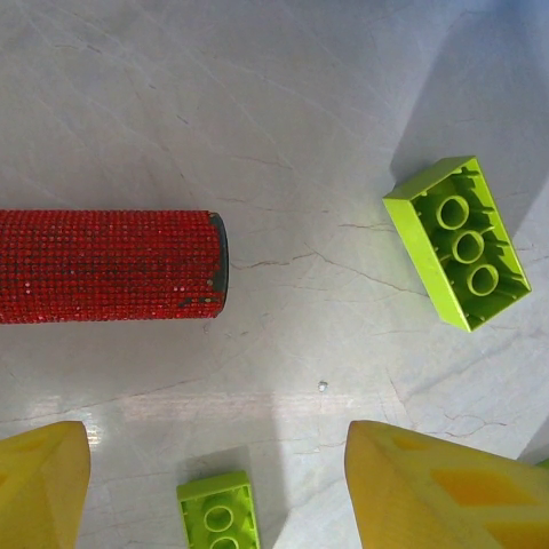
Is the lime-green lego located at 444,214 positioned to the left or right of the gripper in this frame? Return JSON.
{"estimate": "right"}
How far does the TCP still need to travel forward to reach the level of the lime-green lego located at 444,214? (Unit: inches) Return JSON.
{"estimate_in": 4.0}
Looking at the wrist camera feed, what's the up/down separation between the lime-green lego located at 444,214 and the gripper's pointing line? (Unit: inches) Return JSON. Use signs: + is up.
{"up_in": 0.6}
